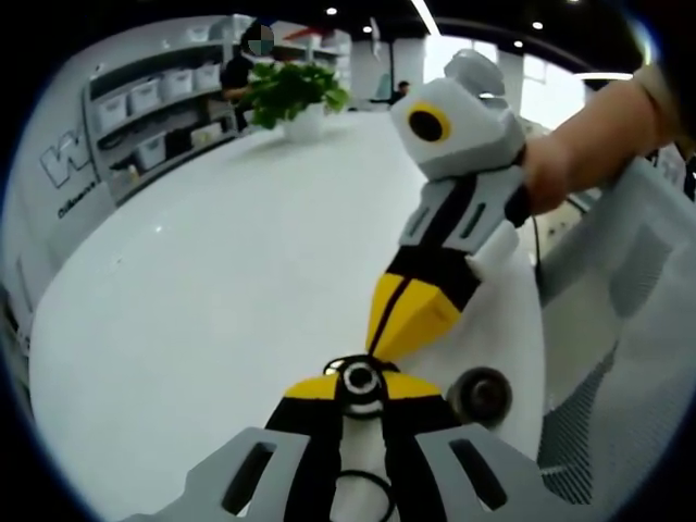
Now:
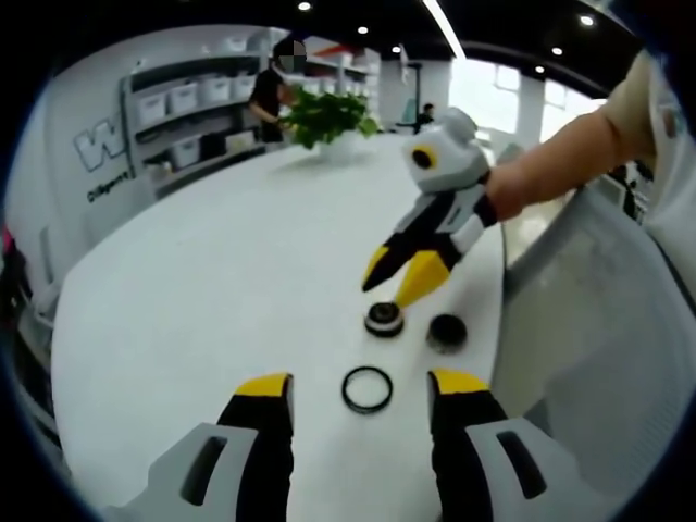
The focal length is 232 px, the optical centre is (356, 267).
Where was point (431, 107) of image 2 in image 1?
[406, 84]
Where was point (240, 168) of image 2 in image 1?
[200, 160]
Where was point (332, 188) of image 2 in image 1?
[294, 169]
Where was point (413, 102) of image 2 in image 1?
[388, 77]
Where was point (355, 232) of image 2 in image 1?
[320, 224]
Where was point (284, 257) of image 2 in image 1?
[221, 273]
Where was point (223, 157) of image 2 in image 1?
[189, 152]
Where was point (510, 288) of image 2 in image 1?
[544, 292]
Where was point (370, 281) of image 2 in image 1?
moved
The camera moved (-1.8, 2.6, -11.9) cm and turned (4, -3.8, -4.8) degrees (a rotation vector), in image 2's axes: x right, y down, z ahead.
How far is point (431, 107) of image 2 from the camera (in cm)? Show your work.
Match in image 1: (406, 84)
Lens distortion: too large to triangulate
Depth ≈ 340.8 cm
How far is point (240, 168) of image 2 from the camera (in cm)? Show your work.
Match in image 1: (200, 160)
Lens distortion: too large to triangulate
Depth ≈ 90.6 cm
